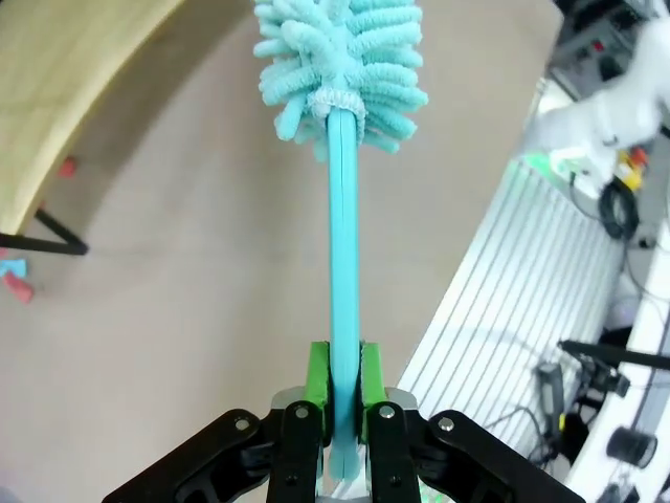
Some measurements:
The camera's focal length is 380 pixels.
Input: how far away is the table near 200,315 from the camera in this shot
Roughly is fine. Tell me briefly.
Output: The distance from the camera to the table near 200,315 is 0.39 m.
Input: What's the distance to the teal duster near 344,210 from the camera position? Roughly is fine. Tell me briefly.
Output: From where the picture was taken, the teal duster near 344,210 is about 0.12 m away.
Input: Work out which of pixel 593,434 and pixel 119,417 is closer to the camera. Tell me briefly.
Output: Between pixel 593,434 and pixel 119,417, the one more in the foreground is pixel 119,417.
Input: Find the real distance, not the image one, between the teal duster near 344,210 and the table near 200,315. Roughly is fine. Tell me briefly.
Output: As the crow flies, the teal duster near 344,210 to the table near 200,315 is 0.32 m.
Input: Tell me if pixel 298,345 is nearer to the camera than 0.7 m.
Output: yes
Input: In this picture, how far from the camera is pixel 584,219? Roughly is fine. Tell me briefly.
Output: The range from the camera to pixel 584,219 is 0.72 m.
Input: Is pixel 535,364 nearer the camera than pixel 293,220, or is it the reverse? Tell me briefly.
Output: Weighing pixel 535,364 against pixel 293,220 for camera distance, the nearer is pixel 293,220.
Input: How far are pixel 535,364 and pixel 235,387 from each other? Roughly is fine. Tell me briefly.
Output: The real-world distance between pixel 535,364 and pixel 235,387 is approximately 0.58 m.
